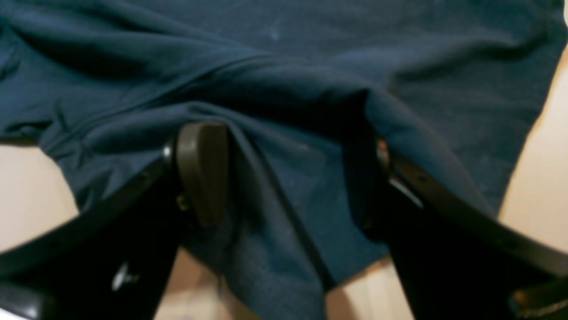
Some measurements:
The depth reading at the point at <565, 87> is 10.8 centimeters.
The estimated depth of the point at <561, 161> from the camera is 11.1 centimeters.
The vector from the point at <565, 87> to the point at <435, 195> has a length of 10.5 centimeters.
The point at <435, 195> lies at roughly 6.7 centimeters from the camera.
